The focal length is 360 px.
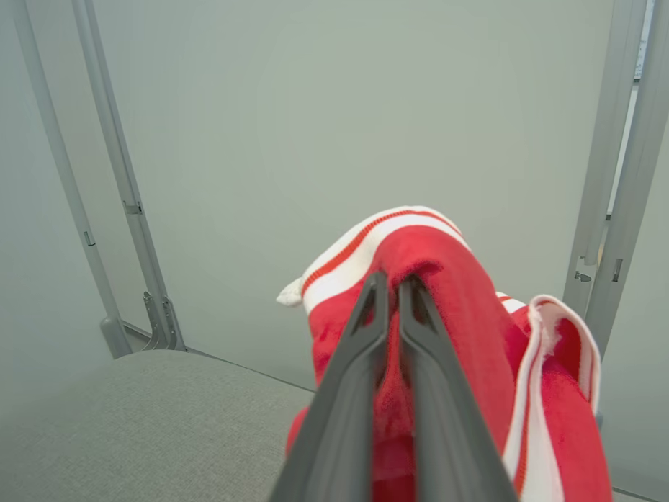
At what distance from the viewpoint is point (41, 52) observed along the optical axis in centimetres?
82.8

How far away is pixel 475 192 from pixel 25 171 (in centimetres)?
86.6

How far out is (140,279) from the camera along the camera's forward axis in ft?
3.24

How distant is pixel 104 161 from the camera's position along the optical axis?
2.863 feet

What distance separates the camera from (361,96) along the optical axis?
55.4 centimetres

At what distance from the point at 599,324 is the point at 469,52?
1.419 feet

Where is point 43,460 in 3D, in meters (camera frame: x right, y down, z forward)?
(-0.295, 0.213, 0.379)

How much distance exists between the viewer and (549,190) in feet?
1.49

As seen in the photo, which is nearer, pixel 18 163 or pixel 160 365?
pixel 160 365

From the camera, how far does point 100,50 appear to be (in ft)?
2.63

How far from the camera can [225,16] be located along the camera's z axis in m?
0.63

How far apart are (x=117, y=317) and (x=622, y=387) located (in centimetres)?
111.3

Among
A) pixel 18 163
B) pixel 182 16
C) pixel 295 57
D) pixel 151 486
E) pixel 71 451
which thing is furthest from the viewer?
pixel 18 163

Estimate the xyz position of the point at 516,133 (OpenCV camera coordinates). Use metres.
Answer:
(0.246, -0.160, 0.455)

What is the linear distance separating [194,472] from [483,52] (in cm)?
58.7

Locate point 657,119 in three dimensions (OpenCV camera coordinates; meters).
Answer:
(0.387, -0.160, 0.373)

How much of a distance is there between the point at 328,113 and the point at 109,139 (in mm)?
566

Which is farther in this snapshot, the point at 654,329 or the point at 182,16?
the point at 182,16

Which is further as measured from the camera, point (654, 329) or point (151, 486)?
point (654, 329)

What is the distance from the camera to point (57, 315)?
85.2 centimetres

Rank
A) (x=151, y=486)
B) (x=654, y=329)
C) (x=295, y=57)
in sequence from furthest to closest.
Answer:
(x=295, y=57), (x=654, y=329), (x=151, y=486)

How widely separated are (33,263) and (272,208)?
0.52 m

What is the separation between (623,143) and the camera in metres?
0.40
